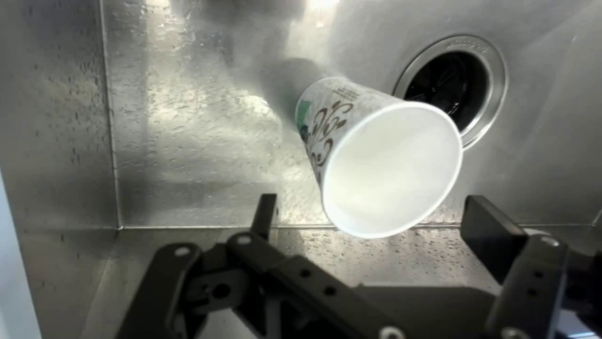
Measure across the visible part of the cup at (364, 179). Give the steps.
Actual size: about 8.3 cm
Opposite edges: (348, 233), (390, 96)
Size in pixels = sqrt((390 - 348)^2 + (233 - 96)^2) = 143 px
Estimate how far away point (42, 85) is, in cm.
13.9
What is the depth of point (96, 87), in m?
0.215
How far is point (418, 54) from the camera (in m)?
0.283
